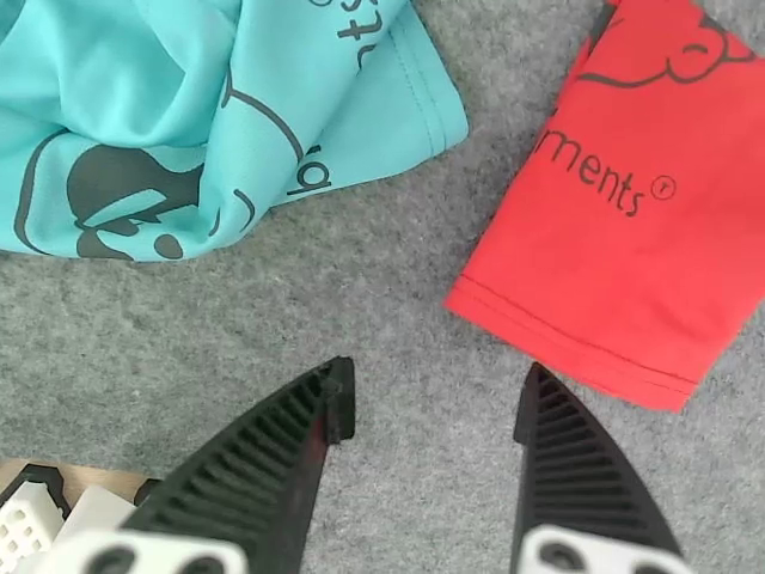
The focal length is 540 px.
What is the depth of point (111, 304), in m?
0.24
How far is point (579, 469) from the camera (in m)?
0.09
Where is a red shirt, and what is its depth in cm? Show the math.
Pixel: (622, 229)
Edge pixels: (564, 373), (743, 44)
Apparent span = sqrt((743 - 564)^2 + (373 - 44)^2) = 375 px
Actual span ≈ 16.5 cm
Distance from the camera = focal length * actual span / apparent span = 540 * 16.5 / 375 = 23.8 cm
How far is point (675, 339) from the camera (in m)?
0.25
